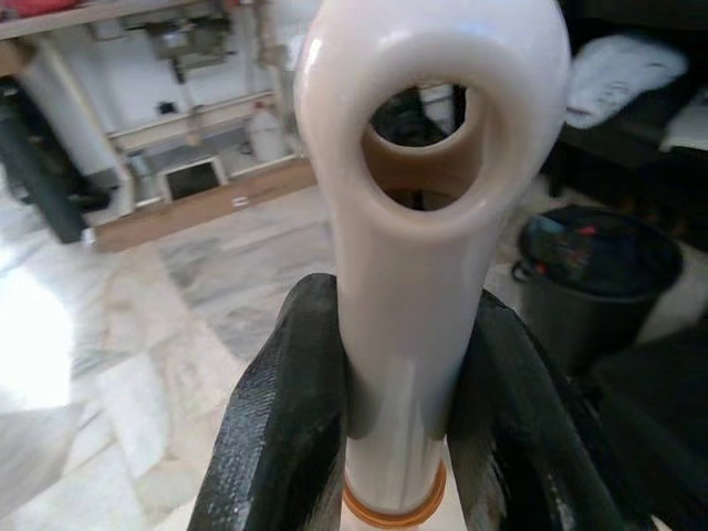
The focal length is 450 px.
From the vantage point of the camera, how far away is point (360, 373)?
0.228ft

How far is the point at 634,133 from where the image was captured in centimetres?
84.2

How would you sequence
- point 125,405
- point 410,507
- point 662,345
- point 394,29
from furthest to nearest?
point 125,405, point 662,345, point 410,507, point 394,29

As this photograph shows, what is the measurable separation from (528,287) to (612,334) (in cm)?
17.8

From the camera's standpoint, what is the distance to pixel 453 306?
0.062 meters

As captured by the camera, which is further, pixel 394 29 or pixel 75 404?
pixel 75 404

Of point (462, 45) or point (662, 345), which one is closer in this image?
point (462, 45)

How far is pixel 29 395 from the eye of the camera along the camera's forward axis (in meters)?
1.131

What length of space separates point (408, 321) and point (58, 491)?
3.794ft

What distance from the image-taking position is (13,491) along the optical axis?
93.5 cm

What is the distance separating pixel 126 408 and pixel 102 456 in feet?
0.384

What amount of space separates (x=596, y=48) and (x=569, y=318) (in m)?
0.565

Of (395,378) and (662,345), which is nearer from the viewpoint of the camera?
(395,378)

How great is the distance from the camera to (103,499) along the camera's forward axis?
89.4cm

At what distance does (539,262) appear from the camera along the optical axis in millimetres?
893

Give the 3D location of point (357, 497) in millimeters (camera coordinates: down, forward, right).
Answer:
(48, 93, 0)

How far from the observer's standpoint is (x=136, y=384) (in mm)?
1111

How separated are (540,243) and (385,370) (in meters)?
0.925

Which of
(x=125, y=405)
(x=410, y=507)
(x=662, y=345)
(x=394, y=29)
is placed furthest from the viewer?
(x=125, y=405)

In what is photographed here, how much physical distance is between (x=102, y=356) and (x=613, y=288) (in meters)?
1.233

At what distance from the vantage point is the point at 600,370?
0.812 metres

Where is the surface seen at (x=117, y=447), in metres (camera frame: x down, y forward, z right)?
(0.399, 0.980, -0.530)

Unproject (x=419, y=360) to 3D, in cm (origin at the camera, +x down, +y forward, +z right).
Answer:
(1.4, 6.6, 0.9)
